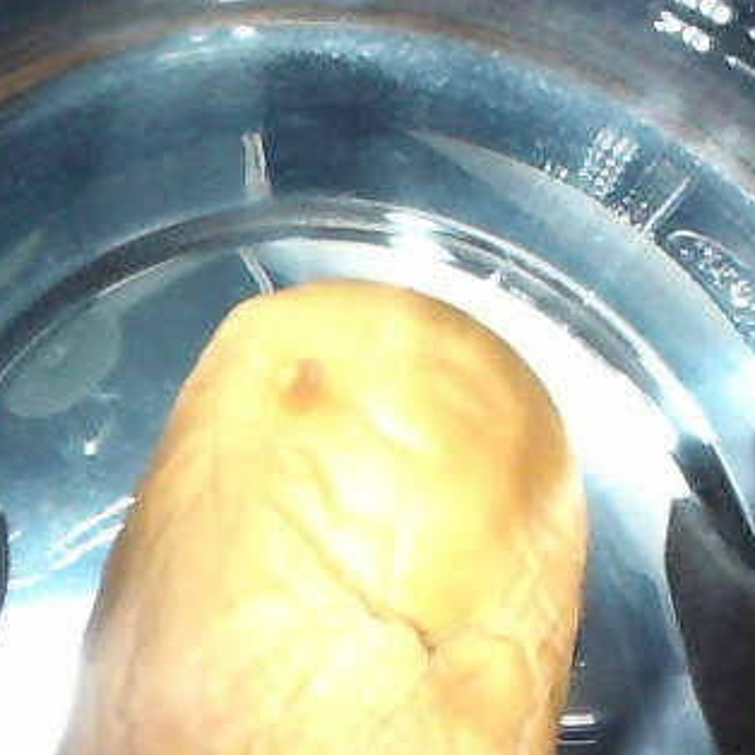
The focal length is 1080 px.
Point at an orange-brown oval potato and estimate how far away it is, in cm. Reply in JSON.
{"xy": [335, 616], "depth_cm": 10.0}
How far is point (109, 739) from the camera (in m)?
0.099
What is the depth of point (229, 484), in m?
0.105
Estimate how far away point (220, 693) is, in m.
0.098
